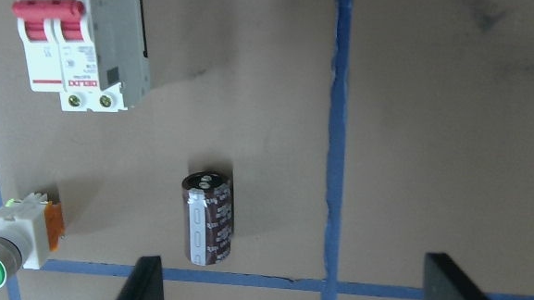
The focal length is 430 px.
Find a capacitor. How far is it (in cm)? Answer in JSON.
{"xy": [207, 190], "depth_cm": 25.7}
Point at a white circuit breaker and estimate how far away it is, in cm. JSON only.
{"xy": [81, 32], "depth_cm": 19.4}
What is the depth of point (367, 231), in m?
0.281
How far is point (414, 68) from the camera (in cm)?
24.9
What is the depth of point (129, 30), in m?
0.236
